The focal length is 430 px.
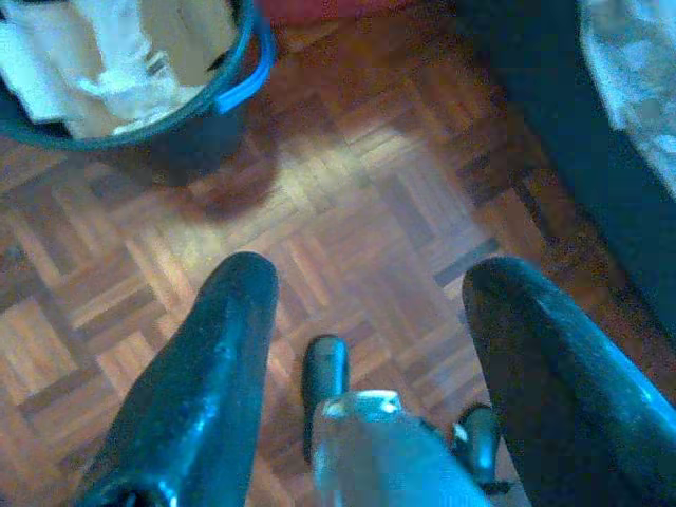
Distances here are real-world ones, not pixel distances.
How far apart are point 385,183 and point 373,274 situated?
14.7 cm

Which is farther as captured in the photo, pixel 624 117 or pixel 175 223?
pixel 175 223

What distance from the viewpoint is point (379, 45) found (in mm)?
696

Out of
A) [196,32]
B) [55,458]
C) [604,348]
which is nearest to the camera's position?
[604,348]

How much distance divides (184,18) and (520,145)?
20.74 inches

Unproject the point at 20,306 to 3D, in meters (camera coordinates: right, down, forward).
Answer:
(-0.496, 0.085, 0.655)

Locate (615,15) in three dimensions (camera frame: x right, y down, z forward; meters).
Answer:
(0.301, -0.260, 0.465)

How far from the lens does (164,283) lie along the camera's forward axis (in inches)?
26.13

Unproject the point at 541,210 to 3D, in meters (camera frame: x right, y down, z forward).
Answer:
(0.327, -0.068, 0.693)

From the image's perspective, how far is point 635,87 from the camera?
1.632 feet

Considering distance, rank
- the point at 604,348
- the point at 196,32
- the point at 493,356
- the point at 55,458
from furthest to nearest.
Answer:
the point at 55,458
the point at 196,32
the point at 493,356
the point at 604,348

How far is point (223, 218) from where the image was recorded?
67.4cm

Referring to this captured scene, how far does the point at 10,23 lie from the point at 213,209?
32.4cm

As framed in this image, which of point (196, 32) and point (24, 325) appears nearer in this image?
point (196, 32)

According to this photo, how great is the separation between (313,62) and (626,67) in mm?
437

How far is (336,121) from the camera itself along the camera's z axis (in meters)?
0.689

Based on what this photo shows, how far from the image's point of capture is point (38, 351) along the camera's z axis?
2.138 ft

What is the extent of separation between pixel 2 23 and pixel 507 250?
2.292ft

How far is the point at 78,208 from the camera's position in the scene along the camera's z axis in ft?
2.184

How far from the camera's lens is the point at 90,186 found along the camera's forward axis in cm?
66.7

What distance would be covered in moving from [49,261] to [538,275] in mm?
760

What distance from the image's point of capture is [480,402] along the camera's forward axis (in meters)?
0.675

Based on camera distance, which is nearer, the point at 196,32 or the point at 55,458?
the point at 196,32
